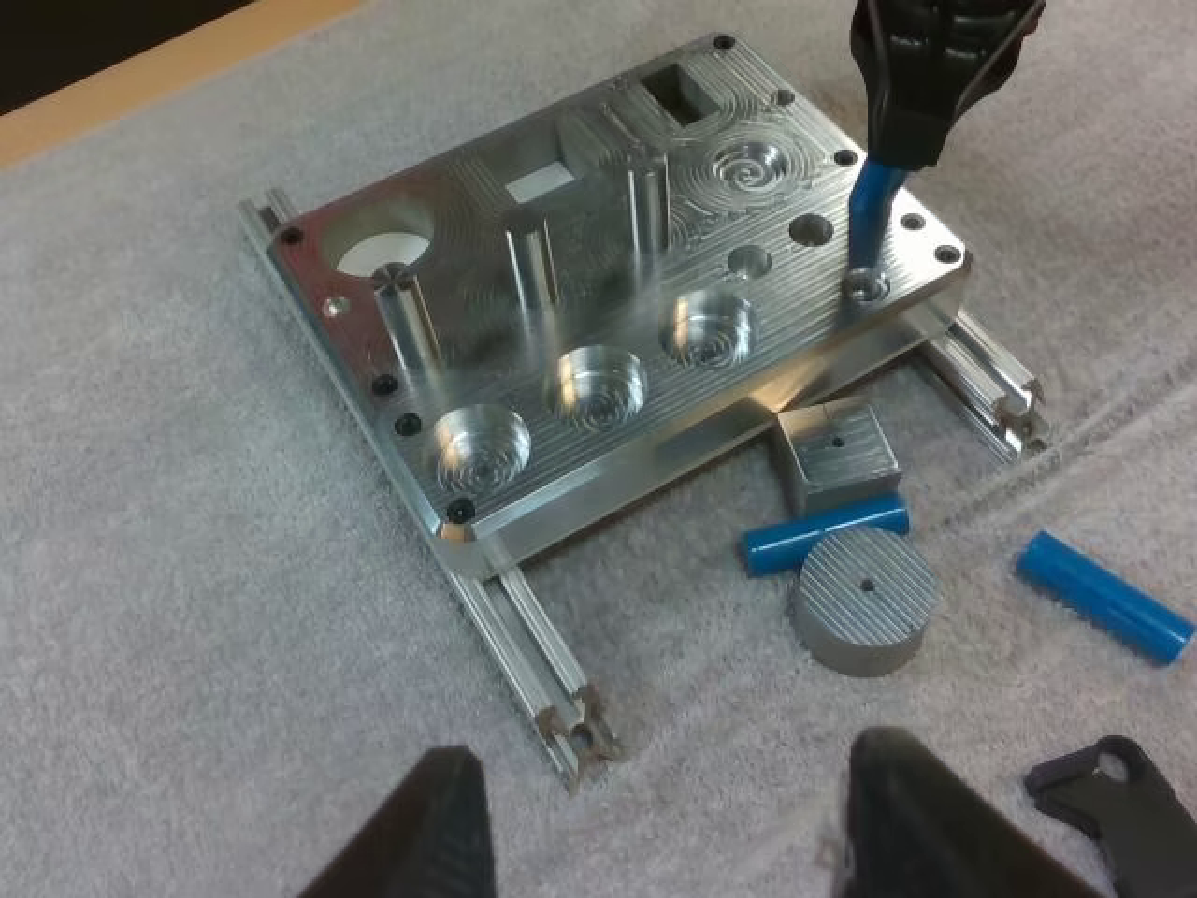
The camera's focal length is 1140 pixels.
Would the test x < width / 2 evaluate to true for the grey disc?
no
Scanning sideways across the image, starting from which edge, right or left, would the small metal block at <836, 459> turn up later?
left
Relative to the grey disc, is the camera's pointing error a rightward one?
no
